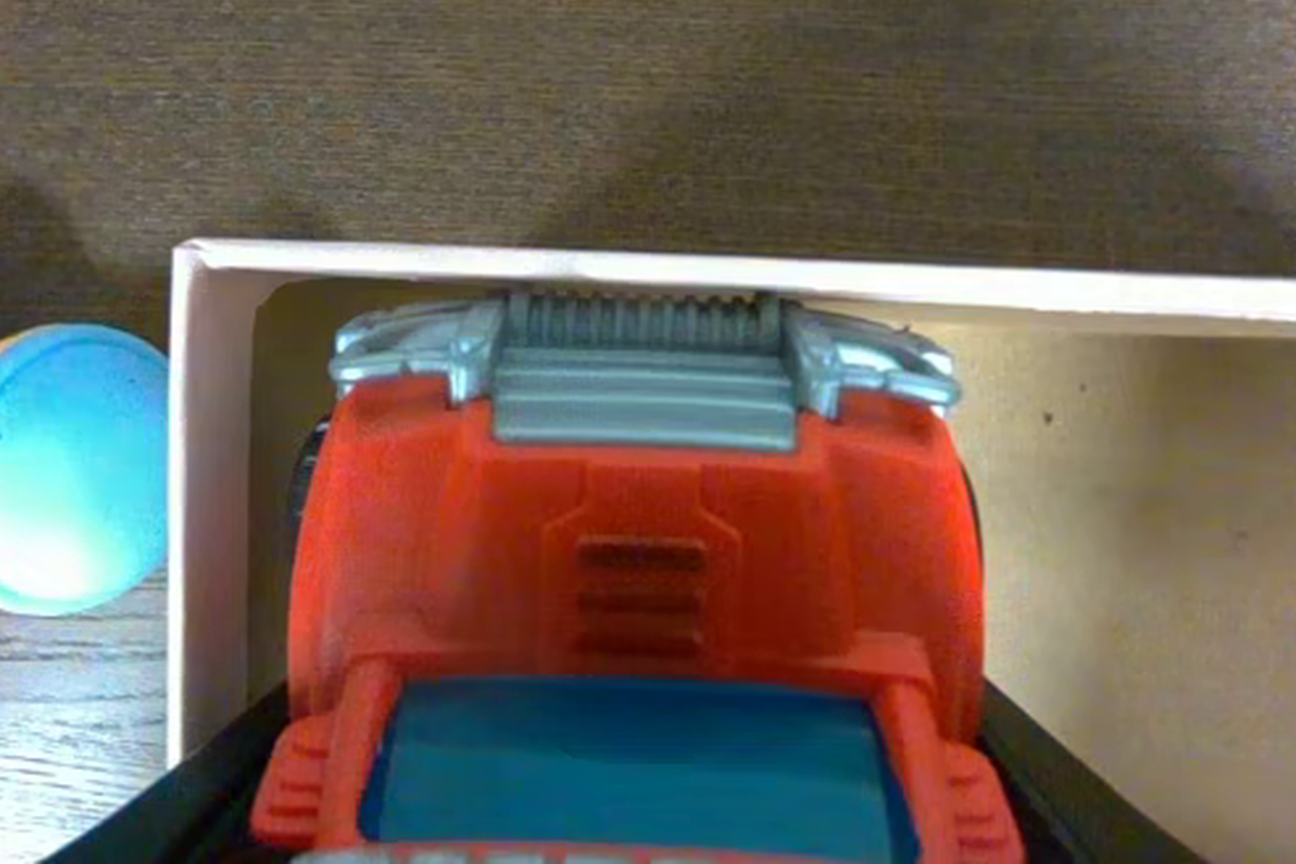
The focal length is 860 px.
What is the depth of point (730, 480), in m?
0.07
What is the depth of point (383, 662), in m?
0.07
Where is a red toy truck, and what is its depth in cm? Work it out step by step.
Position in the image: (636, 630)
Edges: (293, 579), (981, 579)
Span in the image = 981 - 293 = 688 px
Physical span ≈ 5.8 cm
Distance from the camera = focal length × physical span / span in the image = 860 × 5.8 / 688 = 7.2 cm
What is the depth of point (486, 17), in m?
0.17
